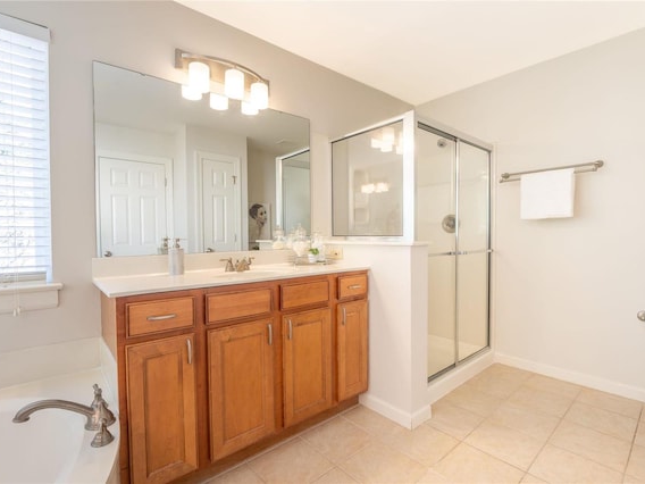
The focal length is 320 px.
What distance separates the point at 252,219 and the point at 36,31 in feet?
4.42

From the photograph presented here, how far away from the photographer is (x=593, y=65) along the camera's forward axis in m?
2.27

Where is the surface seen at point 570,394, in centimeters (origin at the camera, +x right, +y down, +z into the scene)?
(175, 107, 221)

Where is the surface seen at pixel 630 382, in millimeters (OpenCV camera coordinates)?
(2114, 961, 2144)

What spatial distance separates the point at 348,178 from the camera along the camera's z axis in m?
2.60

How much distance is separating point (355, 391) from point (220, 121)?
191cm

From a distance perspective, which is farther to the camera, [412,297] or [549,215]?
[549,215]

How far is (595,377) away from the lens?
229cm

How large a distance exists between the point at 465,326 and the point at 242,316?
192cm

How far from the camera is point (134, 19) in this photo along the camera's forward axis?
5.70ft

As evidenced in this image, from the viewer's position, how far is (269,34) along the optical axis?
7.12 feet

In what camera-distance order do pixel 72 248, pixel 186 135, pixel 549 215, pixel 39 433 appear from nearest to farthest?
1. pixel 39 433
2. pixel 72 248
3. pixel 186 135
4. pixel 549 215

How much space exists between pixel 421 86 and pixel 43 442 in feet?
11.4

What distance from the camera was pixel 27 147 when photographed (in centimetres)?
150

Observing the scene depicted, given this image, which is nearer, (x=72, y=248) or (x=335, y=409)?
(x=72, y=248)

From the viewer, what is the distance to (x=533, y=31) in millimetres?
2126

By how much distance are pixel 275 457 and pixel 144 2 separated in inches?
99.2

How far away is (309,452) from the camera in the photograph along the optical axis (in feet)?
5.45

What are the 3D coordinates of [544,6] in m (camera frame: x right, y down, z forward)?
(1.33, -1.41, 1.89)

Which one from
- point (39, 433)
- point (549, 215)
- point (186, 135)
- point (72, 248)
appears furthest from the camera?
point (549, 215)

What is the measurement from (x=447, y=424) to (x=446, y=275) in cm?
102

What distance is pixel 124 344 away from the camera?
1211mm
